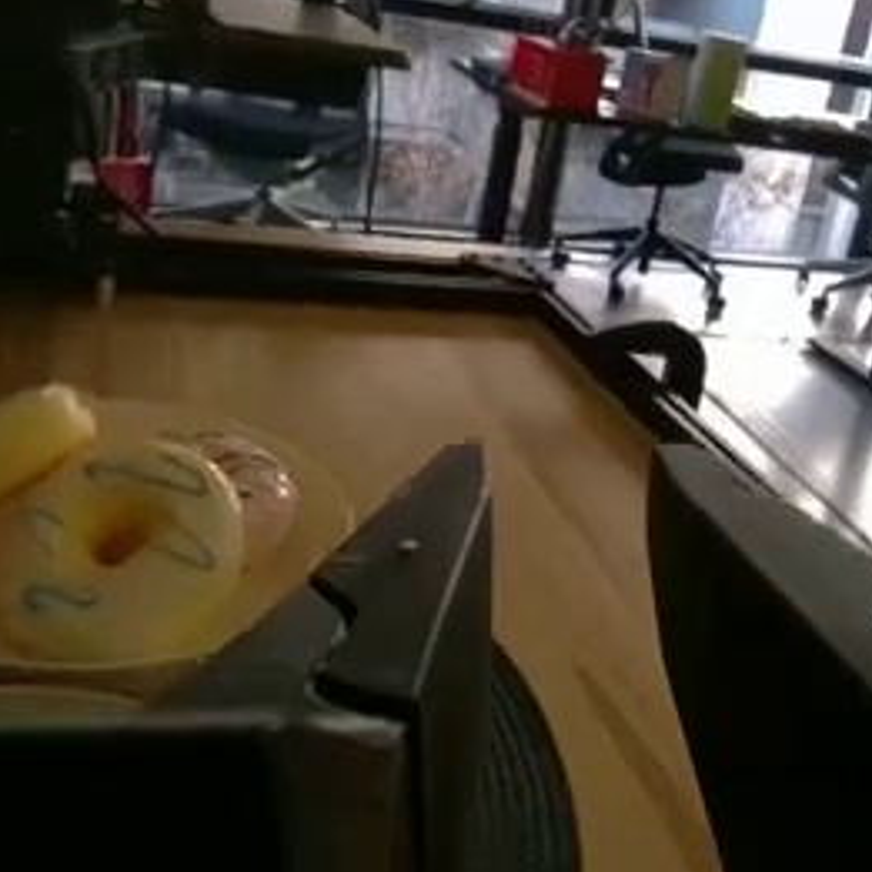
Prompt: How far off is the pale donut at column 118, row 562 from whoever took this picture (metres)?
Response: About 0.371 meters.

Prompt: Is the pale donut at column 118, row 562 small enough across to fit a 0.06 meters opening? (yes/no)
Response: No.

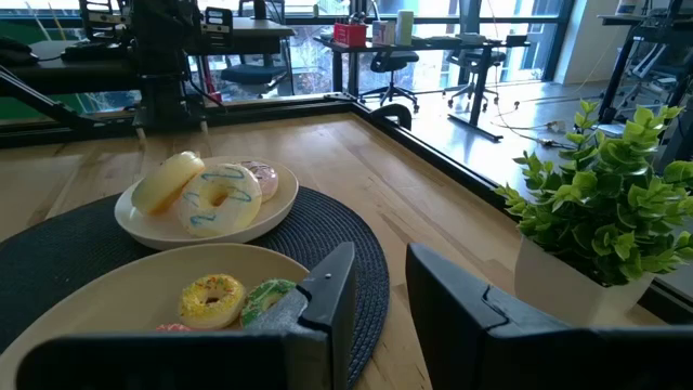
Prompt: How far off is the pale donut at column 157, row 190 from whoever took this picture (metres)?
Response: About 0.352 meters.

